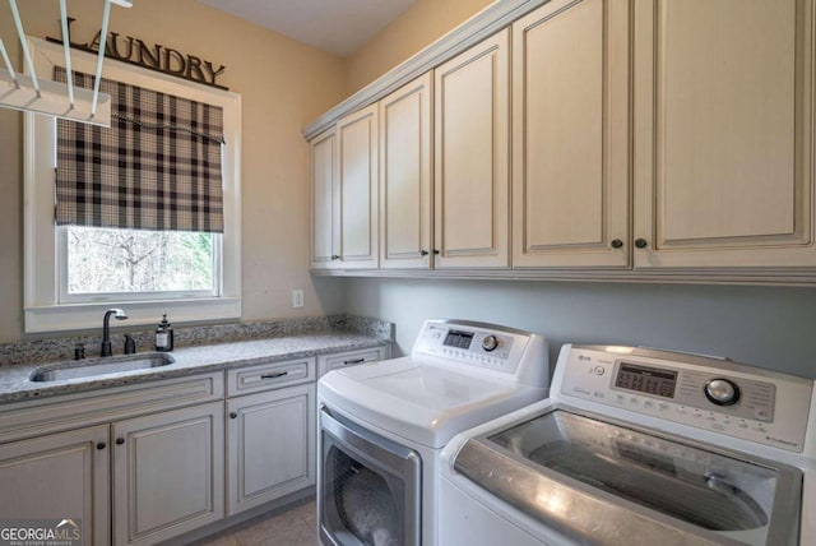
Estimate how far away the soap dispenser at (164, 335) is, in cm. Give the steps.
Opposite edges: (164, 313), (164, 352)
Real span ~ 20.6 cm
Span in the image = 352 - 313 = 39 px
Focal length ~ 380 px
Distance = focal length * real span / span in the image = 380 * 20.6 / 39 = 200.7 cm
